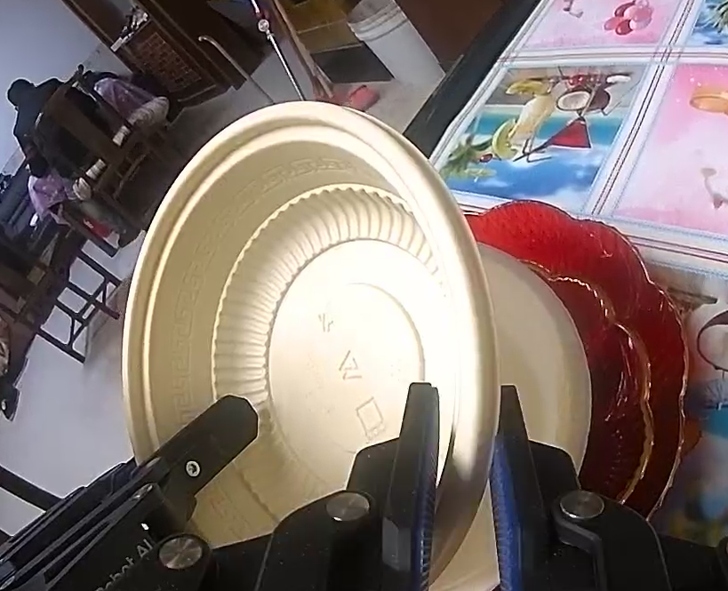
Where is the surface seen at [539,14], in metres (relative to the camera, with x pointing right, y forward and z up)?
(0.146, 0.416, 0.246)

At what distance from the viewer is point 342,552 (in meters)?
0.074

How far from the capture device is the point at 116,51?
3.877 metres

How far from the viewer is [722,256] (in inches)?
8.45

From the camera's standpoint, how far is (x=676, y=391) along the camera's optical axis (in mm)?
165

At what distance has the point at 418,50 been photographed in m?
1.870

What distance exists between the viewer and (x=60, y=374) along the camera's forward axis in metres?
2.968

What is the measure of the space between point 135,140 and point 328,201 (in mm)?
3096

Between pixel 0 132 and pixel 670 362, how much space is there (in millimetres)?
5095

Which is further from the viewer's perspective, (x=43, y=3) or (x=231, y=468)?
(x=43, y=3)

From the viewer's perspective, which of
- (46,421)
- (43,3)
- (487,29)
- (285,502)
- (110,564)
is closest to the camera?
(110,564)

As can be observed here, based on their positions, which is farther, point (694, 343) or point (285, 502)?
point (694, 343)

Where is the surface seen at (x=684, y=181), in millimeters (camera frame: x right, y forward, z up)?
(166, 247, 59)

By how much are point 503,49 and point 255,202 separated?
1.085 feet

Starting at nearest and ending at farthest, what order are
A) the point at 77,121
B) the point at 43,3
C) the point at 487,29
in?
the point at 487,29
the point at 77,121
the point at 43,3

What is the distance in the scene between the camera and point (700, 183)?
9.44 inches

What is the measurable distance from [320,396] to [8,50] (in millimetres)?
5134

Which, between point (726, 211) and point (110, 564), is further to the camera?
point (726, 211)

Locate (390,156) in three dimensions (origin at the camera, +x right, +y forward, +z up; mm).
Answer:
(6, 122, 31)

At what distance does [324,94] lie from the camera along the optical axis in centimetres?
231.7

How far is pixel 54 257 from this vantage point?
2658 millimetres

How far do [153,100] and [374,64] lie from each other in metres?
1.598

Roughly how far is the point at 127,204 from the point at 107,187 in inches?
7.89
